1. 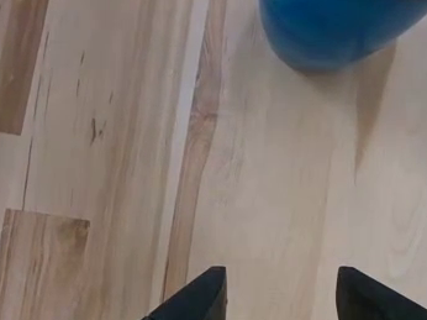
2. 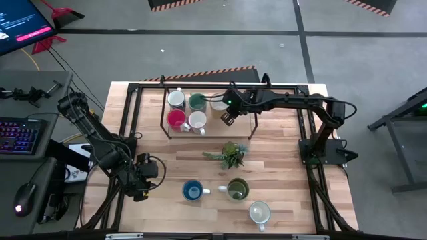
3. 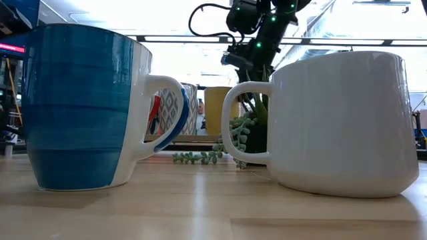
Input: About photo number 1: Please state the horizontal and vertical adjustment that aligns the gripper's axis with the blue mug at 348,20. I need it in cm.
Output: Right: 3.0 centimeters, up: 7.5 centimeters
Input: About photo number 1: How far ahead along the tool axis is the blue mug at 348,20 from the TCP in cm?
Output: 8.7 centimeters
